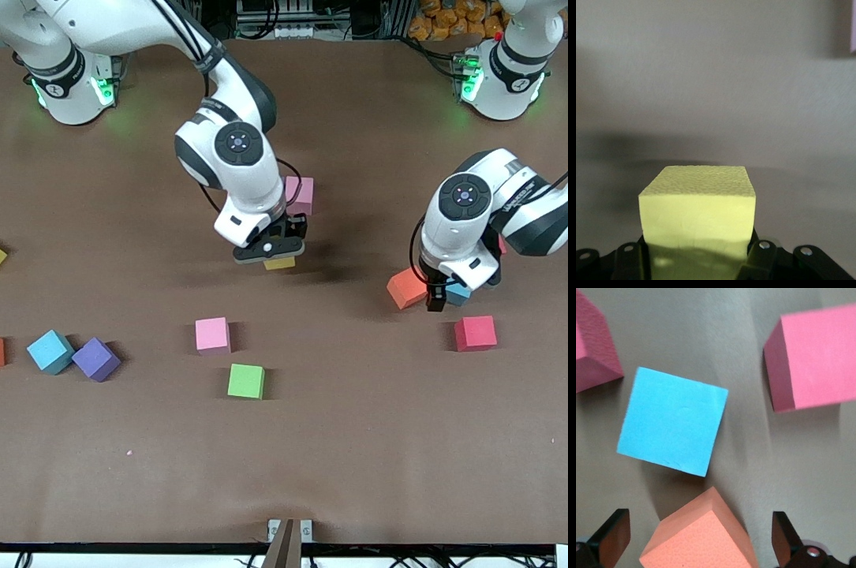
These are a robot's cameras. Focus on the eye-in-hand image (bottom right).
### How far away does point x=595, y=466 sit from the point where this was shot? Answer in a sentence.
From the lens, point x=595, y=466 is about 21.9 centimeters away.

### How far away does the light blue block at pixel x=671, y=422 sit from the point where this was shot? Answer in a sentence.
From the lens, the light blue block at pixel x=671, y=422 is about 15.8 centimeters away.

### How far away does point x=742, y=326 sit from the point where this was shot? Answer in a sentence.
From the lens, point x=742, y=326 is about 21.5 centimeters away.

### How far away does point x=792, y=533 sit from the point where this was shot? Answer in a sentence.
From the lens, point x=792, y=533 is about 12.1 centimeters away.

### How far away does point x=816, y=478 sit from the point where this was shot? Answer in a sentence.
From the lens, point x=816, y=478 is about 21.6 centimeters away.

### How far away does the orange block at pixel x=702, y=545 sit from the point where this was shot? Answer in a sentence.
From the lens, the orange block at pixel x=702, y=545 is about 15.7 centimeters away.

